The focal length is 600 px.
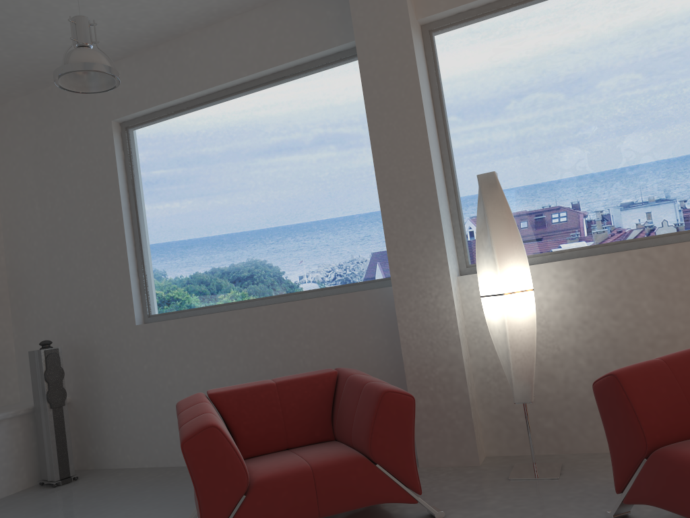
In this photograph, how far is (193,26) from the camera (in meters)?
4.81

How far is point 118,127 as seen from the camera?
531 cm

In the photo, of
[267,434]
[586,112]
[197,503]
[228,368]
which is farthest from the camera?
[228,368]

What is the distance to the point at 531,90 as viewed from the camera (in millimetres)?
3973

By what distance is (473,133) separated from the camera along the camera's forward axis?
4.12 metres

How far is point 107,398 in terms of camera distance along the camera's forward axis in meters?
5.23

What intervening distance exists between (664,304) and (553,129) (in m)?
1.29

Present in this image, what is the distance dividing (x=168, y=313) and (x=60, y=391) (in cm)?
107

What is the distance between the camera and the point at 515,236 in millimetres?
3512

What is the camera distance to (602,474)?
129 inches

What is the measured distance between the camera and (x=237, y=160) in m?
4.87

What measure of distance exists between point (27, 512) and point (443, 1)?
4.59 m

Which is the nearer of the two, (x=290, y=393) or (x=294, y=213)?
(x=290, y=393)

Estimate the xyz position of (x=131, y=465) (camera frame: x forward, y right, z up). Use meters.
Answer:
(5.12, -1.83, -1.76)

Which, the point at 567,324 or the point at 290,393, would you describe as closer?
the point at 290,393

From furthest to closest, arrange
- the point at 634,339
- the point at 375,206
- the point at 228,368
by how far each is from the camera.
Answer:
1. the point at 228,368
2. the point at 375,206
3. the point at 634,339

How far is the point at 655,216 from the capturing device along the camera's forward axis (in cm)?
368

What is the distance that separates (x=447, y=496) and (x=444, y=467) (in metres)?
0.53

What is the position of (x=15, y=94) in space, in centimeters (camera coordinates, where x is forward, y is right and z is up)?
(559, -308, 154)

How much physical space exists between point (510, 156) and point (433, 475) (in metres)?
2.13

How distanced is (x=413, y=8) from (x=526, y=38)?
2.61 ft

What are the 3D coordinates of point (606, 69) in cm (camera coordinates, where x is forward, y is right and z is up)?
(380, 166, 121)

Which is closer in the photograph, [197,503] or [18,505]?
[197,503]
